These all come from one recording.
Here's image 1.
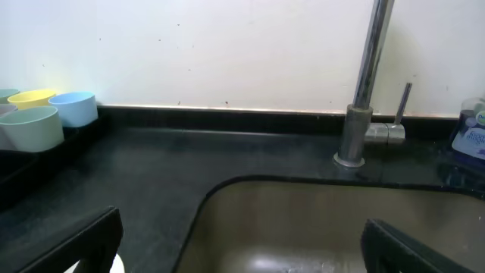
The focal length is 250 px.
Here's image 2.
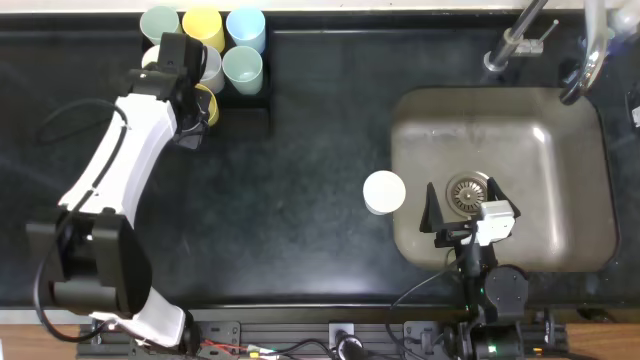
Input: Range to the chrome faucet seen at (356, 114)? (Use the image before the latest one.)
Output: 36.4 cm
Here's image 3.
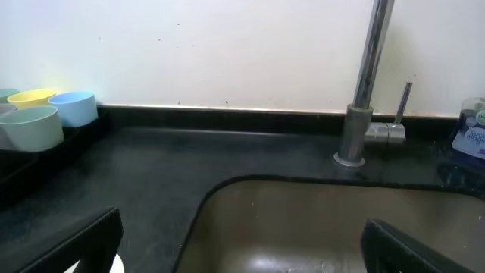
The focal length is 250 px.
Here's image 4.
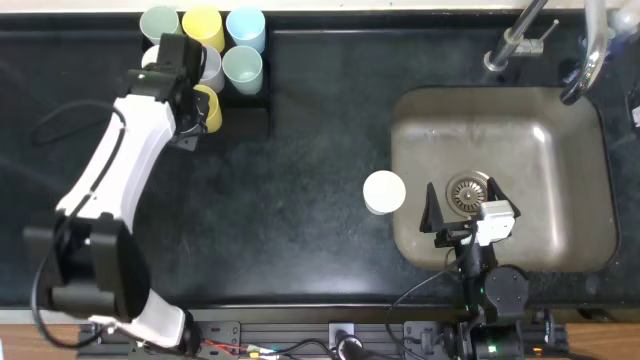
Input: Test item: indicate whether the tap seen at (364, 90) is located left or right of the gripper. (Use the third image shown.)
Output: Right
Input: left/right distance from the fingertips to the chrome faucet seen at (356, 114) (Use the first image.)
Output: Right: 16.4 cm
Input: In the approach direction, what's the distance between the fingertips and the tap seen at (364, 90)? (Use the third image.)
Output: 28.1 cm
